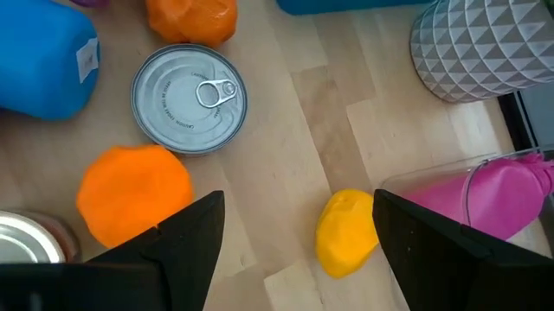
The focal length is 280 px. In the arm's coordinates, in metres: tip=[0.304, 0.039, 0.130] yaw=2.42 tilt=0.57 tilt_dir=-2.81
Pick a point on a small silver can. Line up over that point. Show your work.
Small silver can: at (189, 99)
Going straight down, the gripper lands at: (235, 194)
Gap right in the picture: about -0.044 m
Gap up in the picture: about 0.072 m
Picture right, in the arm's axes = (cos(yaw), sin(yaw)) = (cos(2.42), sin(2.42)) = (-0.751, 0.661)
Picture up, in the arm's axes = (-sin(yaw), cos(yaw)) = (-0.661, -0.751)
Move = gap right * picture right + gap up * picture up = -0.044 * (-0.751, 0.661) + 0.072 * (-0.661, -0.751) = (-0.015, -0.083) m
Target = tip + move = (0.304, 0.039) + (-0.015, -0.083) = (0.289, -0.044) m
Length of the move = sqrt((-0.015)^2 + (-0.083)^2) = 0.084 m
Lined up to begin with (within 0.02 m)? 0.084 >= 0.02, so no
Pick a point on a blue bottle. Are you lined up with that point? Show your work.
Blue bottle: at (48, 38)
Going straight down, the gripper lands at: (235, 194)
Gap right in the picture: about -0.120 m
Gap up in the picture: about 0.088 m
Picture right, in the arm's axes = (cos(yaw), sin(yaw)) = (cos(2.42), sin(2.42)) = (-0.751, 0.661)
Picture up, in the arm's axes = (-sin(yaw), cos(yaw)) = (-0.661, -0.751)
Move = gap right * picture right + gap up * picture up = -0.120 * (-0.751, 0.661) + 0.088 * (-0.661, -0.751) = (0.032, -0.145) m
Target = tip + move = (0.304, 0.039) + (0.032, -0.145) = (0.336, -0.106) m
Length of the move = sqrt(0.032^2 + (-0.145)^2) = 0.148 m
Lined up (within 0.02 m)? 0.148 >= 0.02, so no
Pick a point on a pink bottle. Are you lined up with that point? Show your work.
Pink bottle: at (511, 186)
Going straight down, the gripper lands at: (235, 194)
Gap right in the picture: about 0.260 m
Gap up in the picture: about 0.007 m
Picture right, in the arm's axes = (cos(yaw), sin(yaw)) = (cos(2.42), sin(2.42)) = (-0.751, 0.661)
Picture up, in the arm's axes = (-sin(yaw), cos(yaw)) = (-0.661, -0.751)
Move = gap right * picture right + gap up * picture up = 0.260 * (-0.751, 0.661) + 0.007 * (-0.661, -0.751) = (-0.200, 0.167) m
Target = tip + move = (0.304, 0.039) + (-0.200, 0.167) = (0.104, 0.206) m
Length of the move = sqrt((-0.200)^2 + 0.167^2) = 0.261 m
Lined up (within 0.02 m)? 0.261 >= 0.02, so no
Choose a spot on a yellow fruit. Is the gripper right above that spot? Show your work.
Yellow fruit: at (347, 241)
Going straight down, the gripper lands at: (235, 194)
Gap right in the picture: about 0.087 m
Gap up in the picture: about -0.038 m
Picture right, in the arm's axes = (cos(yaw), sin(yaw)) = (cos(2.42), sin(2.42)) = (-0.751, 0.661)
Picture up, in the arm's axes = (-sin(yaw), cos(yaw)) = (-0.661, -0.751)
Move = gap right * picture right + gap up * picture up = 0.087 * (-0.751, 0.661) + (-0.038) * (-0.661, -0.751) = (-0.040, 0.086) m
Target = tip + move = (0.304, 0.039) + (-0.040, 0.086) = (0.264, 0.125) m
Length of the move = sqrt((-0.040)^2 + 0.086^2) = 0.095 m
Lined up (within 0.02 m)? 0.095 >= 0.02, so no
